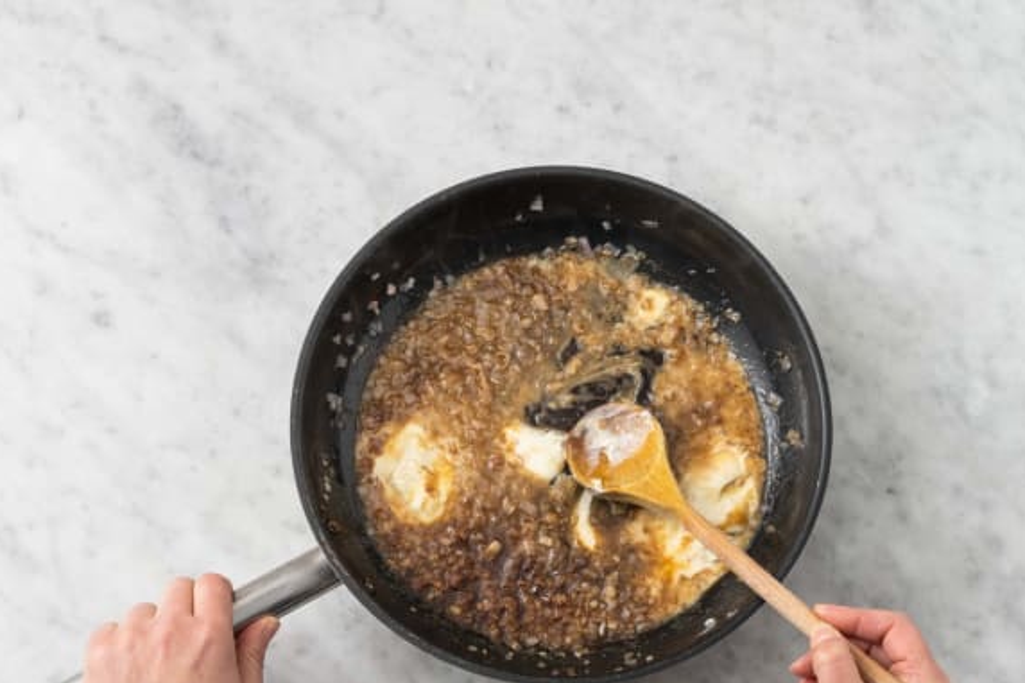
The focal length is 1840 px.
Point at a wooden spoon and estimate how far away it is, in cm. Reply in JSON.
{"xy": [653, 484], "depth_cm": 95.6}
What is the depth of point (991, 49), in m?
1.076
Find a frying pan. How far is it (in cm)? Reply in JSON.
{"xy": [404, 289], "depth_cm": 101.0}
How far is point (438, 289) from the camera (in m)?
1.018
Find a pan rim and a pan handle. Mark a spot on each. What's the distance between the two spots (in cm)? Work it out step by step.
Pan rim: pixel (522, 176), depth: about 97.3 cm
Pan handle: pixel (246, 610), depth: about 93.3 cm
Gap in the image plane: about 26.5 cm
Depth gap = 97.3 - 93.3 = 4.0 cm
Total distance = sqrt(gap in the image plane^2 + depth gap^2) = sqrt(26.5^2 + 4.0^2) = 26.8 cm
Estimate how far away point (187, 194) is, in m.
1.044
